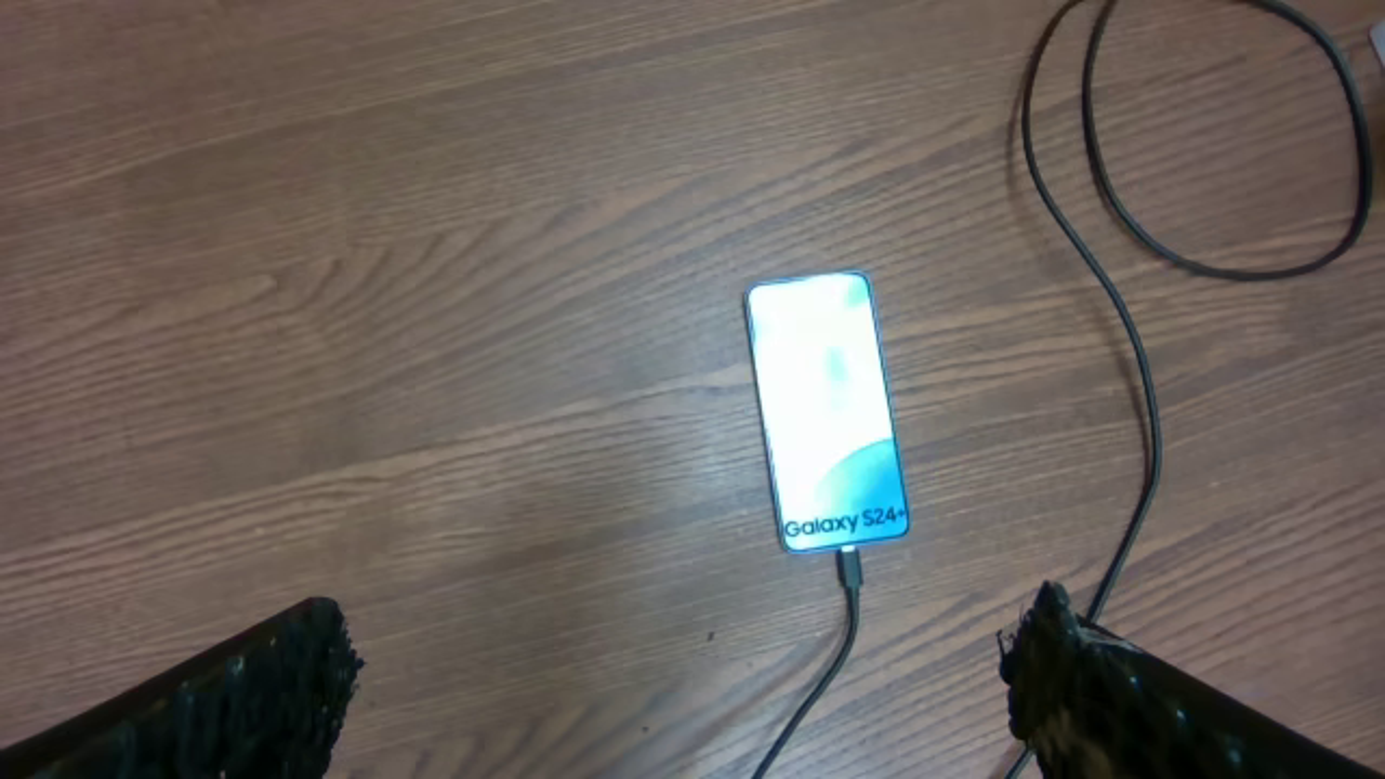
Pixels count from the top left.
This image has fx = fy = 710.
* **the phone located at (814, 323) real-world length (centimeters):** 15.7
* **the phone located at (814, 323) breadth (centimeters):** 7.3
